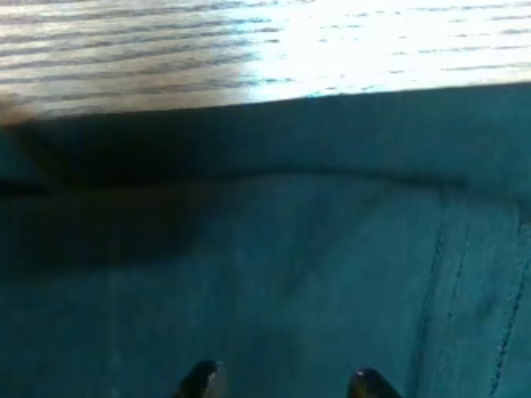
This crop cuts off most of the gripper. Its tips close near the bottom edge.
What's the camera depth reading for the dark cloth at (x=309, y=240) (centimeters)? Looks like 16.0 cm.
